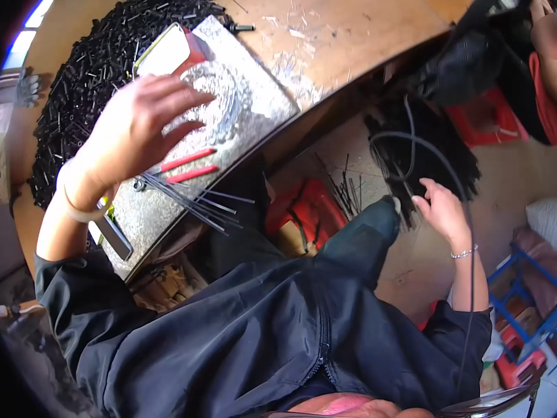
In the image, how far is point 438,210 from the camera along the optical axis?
294mm

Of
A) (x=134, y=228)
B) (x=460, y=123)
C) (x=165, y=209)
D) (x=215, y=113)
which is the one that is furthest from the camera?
(x=460, y=123)

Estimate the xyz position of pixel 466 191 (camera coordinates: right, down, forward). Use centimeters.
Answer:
(107.6, -9.6, 87.5)

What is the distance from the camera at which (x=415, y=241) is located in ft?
3.41

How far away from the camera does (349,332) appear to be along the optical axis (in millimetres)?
211

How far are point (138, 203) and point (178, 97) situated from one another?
332 mm

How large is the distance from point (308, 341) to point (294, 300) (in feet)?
0.19

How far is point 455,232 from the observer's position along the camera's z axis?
26.5 cm

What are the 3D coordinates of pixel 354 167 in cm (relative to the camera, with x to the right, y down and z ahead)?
(37.3, -20.6, 99.7)

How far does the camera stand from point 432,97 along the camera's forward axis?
0.26 metres

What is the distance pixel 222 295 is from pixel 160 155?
0.574ft

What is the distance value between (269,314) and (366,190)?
948 millimetres

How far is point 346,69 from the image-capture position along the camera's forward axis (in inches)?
9.87

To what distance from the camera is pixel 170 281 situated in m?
1.30

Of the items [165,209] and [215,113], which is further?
[165,209]

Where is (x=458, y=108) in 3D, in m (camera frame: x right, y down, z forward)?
(0.803, -0.459, 0.629)

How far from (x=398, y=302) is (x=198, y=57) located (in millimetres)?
1576

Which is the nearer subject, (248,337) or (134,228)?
(248,337)

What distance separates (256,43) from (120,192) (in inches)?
16.36

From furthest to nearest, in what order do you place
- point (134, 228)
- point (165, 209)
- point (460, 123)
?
point (460, 123)
point (134, 228)
point (165, 209)

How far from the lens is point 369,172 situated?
0.98 m

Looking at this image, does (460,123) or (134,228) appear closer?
(134,228)

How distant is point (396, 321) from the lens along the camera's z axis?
235 millimetres
